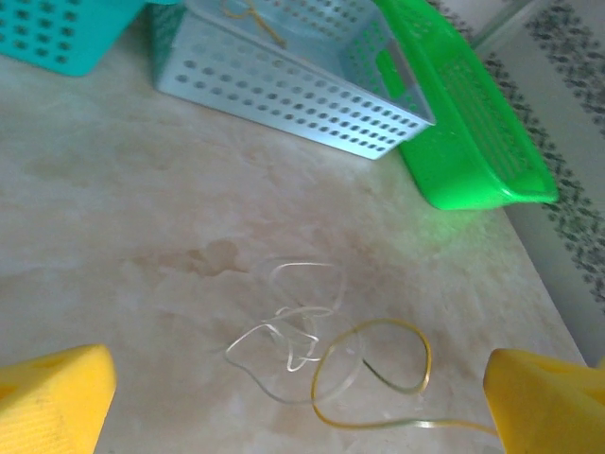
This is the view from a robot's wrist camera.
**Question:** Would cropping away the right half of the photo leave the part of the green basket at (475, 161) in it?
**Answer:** No.

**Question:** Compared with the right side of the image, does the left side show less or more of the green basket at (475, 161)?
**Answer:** Less.

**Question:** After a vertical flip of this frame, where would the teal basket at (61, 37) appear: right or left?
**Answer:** Left.

